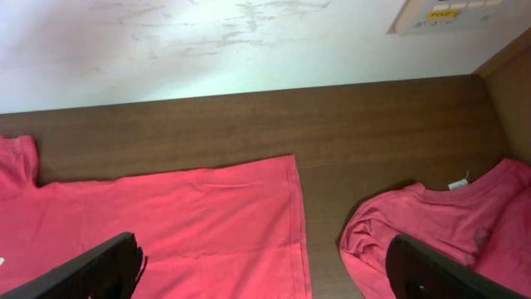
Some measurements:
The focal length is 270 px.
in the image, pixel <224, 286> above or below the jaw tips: Below
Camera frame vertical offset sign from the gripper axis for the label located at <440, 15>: Up
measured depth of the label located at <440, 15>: 13 inches
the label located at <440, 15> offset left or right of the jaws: 9 inches right
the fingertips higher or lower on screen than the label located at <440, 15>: Lower
